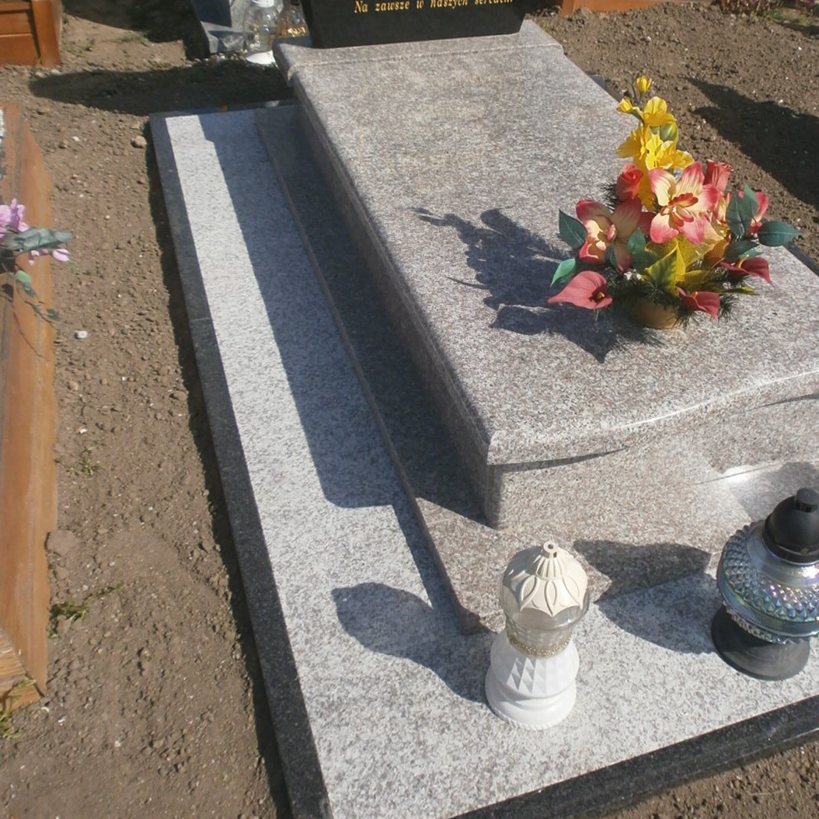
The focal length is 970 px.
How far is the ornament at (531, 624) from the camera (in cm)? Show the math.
Opposite edges: (554, 543), (524, 728)
True span ≈ 25.3 cm
Span in the image = √((554 - 524)² + (728 - 543)²) = 187 px
Depth = focal length · true span / span in the image = 970 · 25.3 / 187 = 131.2 cm
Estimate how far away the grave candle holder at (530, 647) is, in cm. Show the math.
Opposite edges: (552, 542), (524, 728)
True span ≈ 25.4 cm
Span in the image = √((552 - 524)² + (728 - 542)²) = 188 px
Depth = focal length · true span / span in the image = 970 · 25.4 / 188 = 131.1 cm
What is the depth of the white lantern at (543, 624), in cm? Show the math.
Opposite edges: (552, 542), (524, 728)
True span ≈ 25.3 cm
Span in the image = √((552 - 524)² + (728 - 542)²) = 188 px
Depth = focal length · true span / span in the image = 970 · 25.3 / 188 = 130.5 cm
